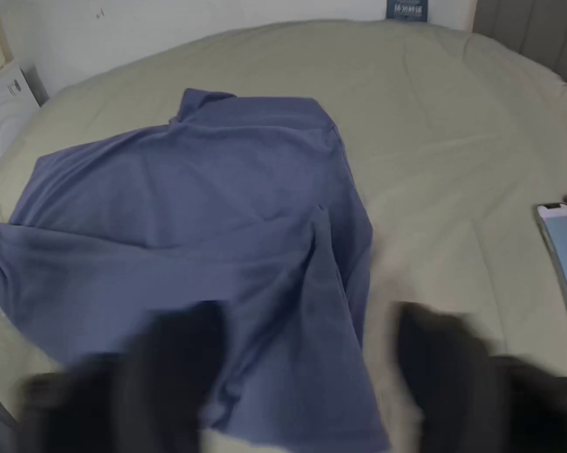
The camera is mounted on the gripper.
(1) What's the distance to the spot at pixel (436, 202) from the camera position?
A: 0.716m
B: 0.206m
C: 1.334m
D: 0.384m
Solution: B
(2) camera to the spot at pixel (207, 181) distance pls
A: 0.353m
B: 0.249m
C: 0.176m
Solution: B
(3) What is the depth value of the spot at pixel (446, 40)?
A: 0.862m
B: 0.436m
Solution: B
